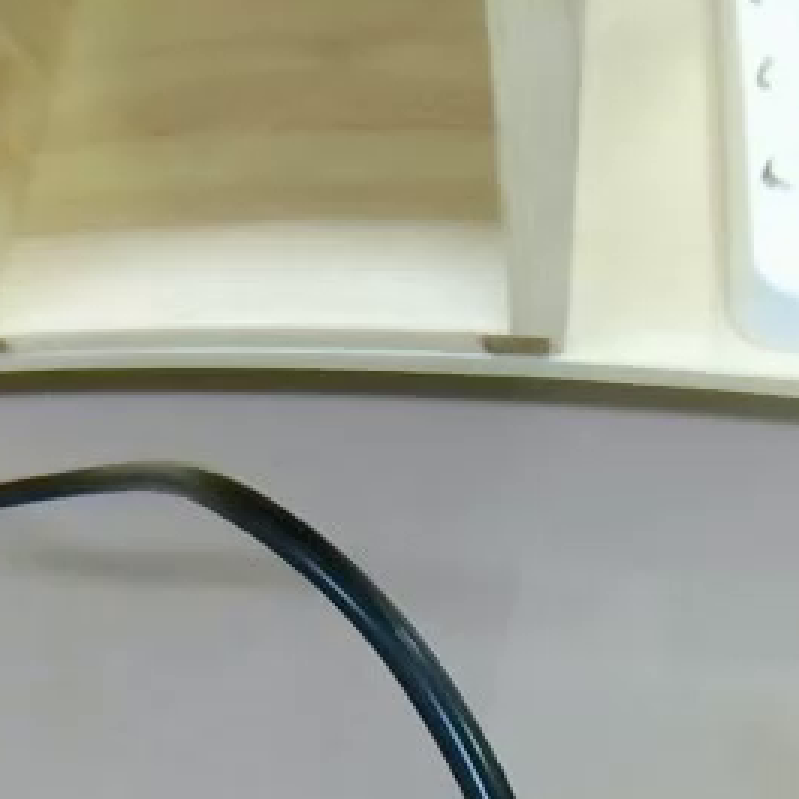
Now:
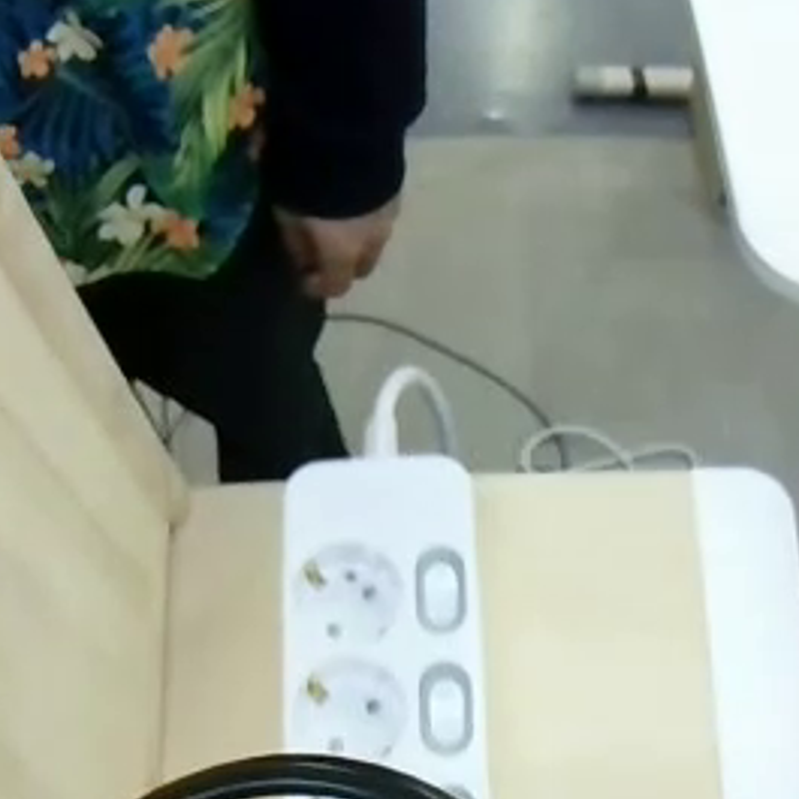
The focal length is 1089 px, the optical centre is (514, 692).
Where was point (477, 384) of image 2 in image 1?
hidden
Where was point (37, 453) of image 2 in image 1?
out of view
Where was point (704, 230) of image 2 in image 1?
out of view
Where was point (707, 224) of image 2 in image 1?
out of view
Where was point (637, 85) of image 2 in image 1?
out of view
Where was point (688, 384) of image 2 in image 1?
out of view
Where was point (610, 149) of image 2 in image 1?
out of view
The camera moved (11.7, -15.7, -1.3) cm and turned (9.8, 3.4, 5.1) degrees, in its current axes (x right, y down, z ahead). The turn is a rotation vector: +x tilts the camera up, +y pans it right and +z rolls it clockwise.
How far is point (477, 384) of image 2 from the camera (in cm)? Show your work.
Match in image 1: hidden, so can't triangulate
Depth by eye ≈ 154.3 cm
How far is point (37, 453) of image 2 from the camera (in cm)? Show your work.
Match in image 1: out of view, so can't triangulate
Depth by eye ≈ 27.9 cm
